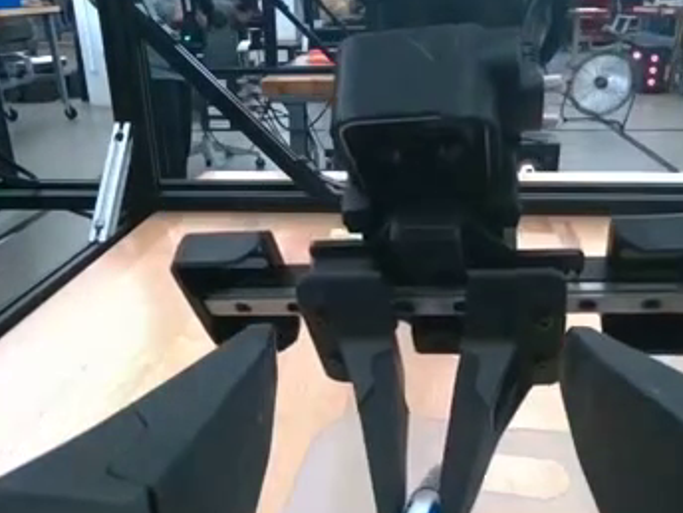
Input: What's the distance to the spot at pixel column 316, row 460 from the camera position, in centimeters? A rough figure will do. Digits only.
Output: 37
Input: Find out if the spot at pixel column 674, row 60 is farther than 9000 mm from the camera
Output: no
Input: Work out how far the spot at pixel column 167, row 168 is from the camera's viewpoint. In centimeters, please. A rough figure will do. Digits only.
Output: 82
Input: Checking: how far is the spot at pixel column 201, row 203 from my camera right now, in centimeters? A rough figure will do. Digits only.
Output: 79
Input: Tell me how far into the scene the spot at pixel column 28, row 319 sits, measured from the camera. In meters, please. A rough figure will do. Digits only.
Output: 0.55
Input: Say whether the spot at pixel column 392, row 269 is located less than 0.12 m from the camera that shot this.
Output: no
